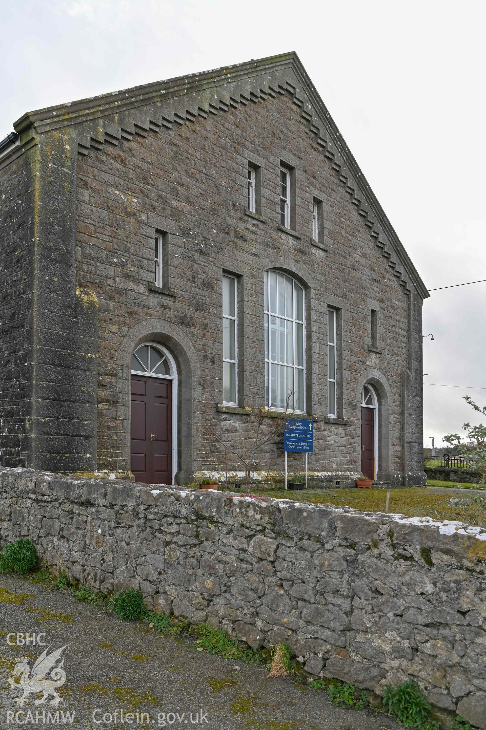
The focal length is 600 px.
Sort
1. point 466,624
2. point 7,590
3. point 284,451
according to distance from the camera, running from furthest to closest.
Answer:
point 284,451
point 7,590
point 466,624

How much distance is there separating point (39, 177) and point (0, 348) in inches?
112

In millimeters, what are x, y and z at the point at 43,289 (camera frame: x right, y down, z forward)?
(-3143, -1186, 9453)

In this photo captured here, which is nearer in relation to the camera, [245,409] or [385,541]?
[385,541]

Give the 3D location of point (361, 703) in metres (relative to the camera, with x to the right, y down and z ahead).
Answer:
(0.77, 2.20, 3.91)

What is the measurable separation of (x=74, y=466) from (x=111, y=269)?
3.59 meters

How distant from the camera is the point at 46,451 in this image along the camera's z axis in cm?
916

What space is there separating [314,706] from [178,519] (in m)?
1.98

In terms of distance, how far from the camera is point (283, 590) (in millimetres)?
4539

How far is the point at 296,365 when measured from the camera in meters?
15.3

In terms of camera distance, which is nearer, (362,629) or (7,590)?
(362,629)

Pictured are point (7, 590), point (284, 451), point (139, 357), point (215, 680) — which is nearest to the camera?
point (215, 680)

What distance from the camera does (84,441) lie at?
381 inches

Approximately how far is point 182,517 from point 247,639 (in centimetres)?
117

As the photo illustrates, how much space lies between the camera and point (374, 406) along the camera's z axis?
1850 cm

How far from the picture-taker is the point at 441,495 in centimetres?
1462

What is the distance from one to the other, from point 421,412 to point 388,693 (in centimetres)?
1655

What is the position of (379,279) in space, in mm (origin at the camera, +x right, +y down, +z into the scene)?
(4190, -2647, 18484)

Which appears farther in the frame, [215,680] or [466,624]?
[215,680]

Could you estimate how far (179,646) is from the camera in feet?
15.9

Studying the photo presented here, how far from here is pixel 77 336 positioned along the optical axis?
9805 millimetres

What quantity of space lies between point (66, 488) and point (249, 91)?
11.4 meters

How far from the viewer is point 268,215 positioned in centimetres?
1461
